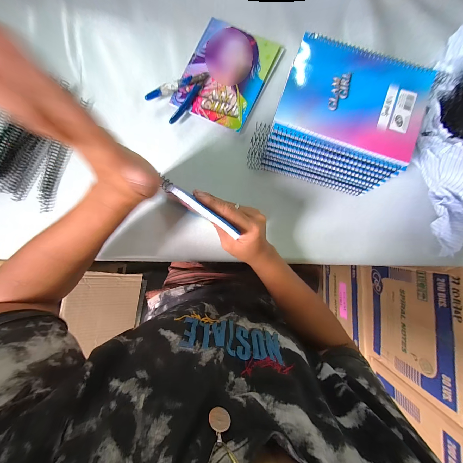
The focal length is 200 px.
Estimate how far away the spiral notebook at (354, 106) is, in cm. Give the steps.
Edges: (288, 75), (423, 117)
Real size ≈ 20.2 cm
Size in the image = √((423 - 288)² + (117 - 75)²) = 141 px
Depth = focal length · real size / size in the image = 200 · 20.2 / 141 = 28.7 cm
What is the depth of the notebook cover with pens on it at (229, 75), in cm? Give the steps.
Edges: (247, 32), (204, 119)
Real size ≈ 18.5 cm
Size in the image = √((247 - 204)² + (119 - 32)²) = 97 px
Depth = focal length · real size / size in the image = 200 · 18.5 / 97 = 38.1 cm
